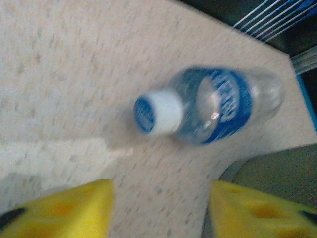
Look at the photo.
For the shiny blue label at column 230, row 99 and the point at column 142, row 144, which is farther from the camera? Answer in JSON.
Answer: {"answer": "point at column 142, row 144"}
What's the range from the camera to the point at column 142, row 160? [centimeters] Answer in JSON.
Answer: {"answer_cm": 15.3}
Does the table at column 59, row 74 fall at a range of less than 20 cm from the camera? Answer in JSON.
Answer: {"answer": true}
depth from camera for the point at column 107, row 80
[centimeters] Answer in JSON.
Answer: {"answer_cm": 15.5}
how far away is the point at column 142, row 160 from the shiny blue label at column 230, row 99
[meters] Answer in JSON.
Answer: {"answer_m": 0.081}
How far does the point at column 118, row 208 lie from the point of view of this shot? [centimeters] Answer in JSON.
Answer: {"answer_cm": 13.2}
